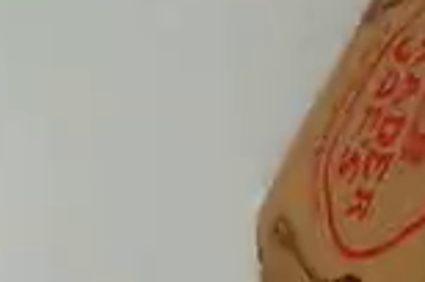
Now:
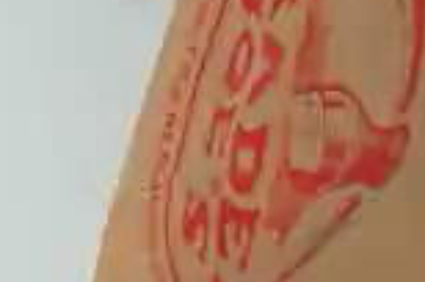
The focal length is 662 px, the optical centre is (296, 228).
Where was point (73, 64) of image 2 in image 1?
[262, 74]
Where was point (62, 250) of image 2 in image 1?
[230, 190]
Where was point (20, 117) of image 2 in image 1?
[222, 102]
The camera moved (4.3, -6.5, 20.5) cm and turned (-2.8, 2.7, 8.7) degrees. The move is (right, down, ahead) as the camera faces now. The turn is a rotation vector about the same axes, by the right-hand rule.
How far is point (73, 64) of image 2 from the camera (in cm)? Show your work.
In image 1: (262, 74)
Lens distortion: small
Without the rotation = (262, 74) rotated by (2.8, -2.7, -8.7) degrees = (204, 48)
Shift in x = 204 - 73 = 131 px
Pixels from centre = 204 - 296 = -92 px
Depth = (focal length * move right - pixels from centre * move ahead) / shift = (662 * 4.3 - (-92) * 20.5) / 131 = (2846.6 - (-1886)) / 131 = 4732.6 / 131 = 36.1 cm
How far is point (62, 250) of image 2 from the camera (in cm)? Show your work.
In image 1: (230, 190)
Lens distortion: small
Without the rotation = (230, 190) rotated by (2.8, -2.7, -8.7) degrees = (191, 170)
Shift in x = 191 - 62 = 129 px
Pixels from centre = 191 - 296 = -105 px
Depth = (focal length * move right - pixels from centre * move ahead) / shift = (662 * 4.3 - (-105) * 20.5) / 129 = (2846.6 - (-2152.5)) / 129 = 4999.1 / 129 = 38.8 cm
